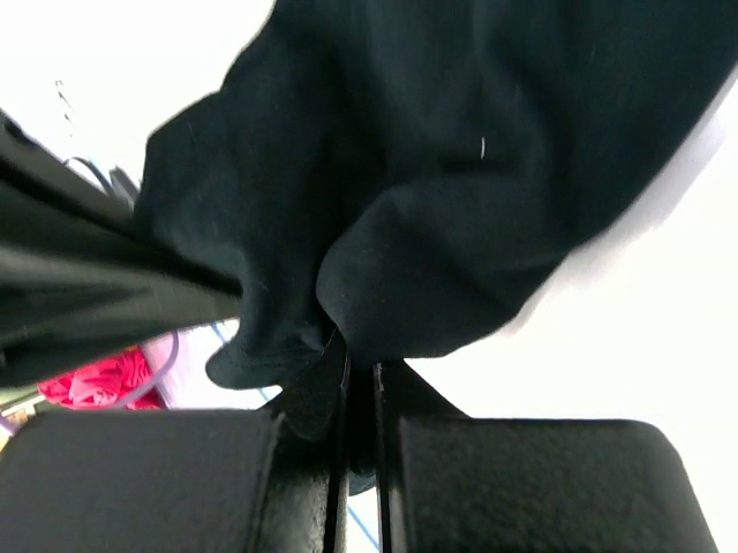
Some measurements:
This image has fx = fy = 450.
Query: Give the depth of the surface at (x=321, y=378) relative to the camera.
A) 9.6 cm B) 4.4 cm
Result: A) 9.6 cm
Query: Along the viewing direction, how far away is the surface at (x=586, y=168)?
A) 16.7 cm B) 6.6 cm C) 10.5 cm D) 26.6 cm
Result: C) 10.5 cm
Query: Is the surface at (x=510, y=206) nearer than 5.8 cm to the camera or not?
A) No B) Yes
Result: A) No
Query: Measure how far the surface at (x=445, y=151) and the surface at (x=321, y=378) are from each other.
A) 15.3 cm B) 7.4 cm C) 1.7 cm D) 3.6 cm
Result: B) 7.4 cm
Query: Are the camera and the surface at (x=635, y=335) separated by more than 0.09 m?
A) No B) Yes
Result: B) Yes
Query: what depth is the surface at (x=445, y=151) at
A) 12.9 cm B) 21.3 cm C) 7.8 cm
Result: A) 12.9 cm
